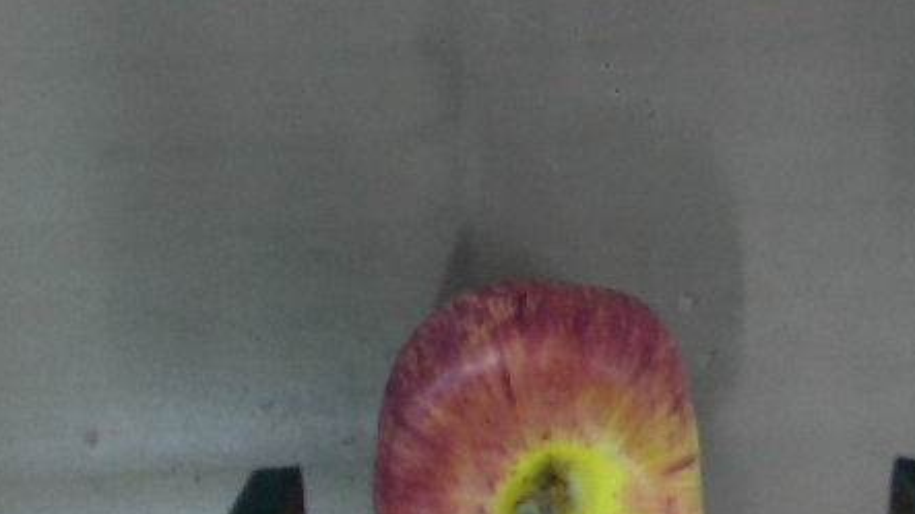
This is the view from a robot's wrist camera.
Question: Say the move that gets the fingers lined up with the apple. Measure in mm. Leave out the unit. Count right and up as positive.
Answer: (-9, 4)

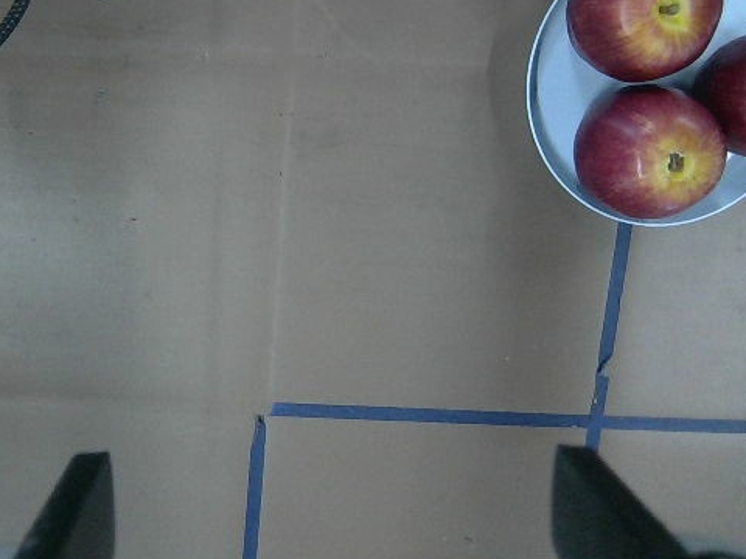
Question: Say the move that gets the fingers lined up with the apple @ (642,11). Measure in mm. Leave out the unit. Count right and up as positive.
Answer: (187, 143)

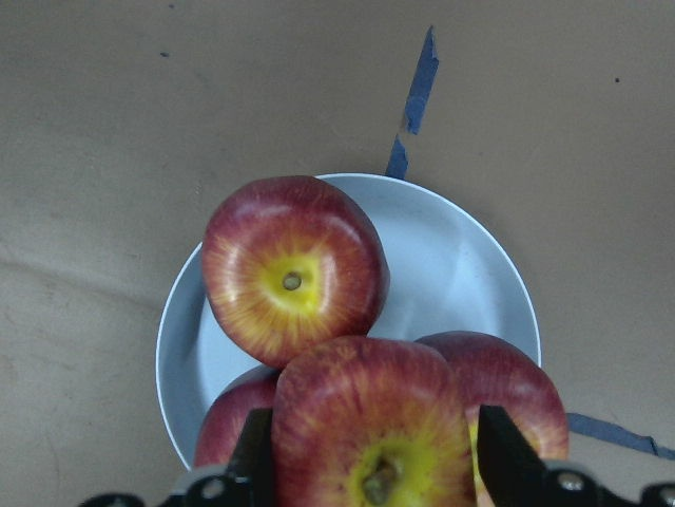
Question: Say the move that gets the fingers lined up with the plate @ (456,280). Measure in mm. Leave out the unit. Count right and up as positive.
Answer: (45, 38)

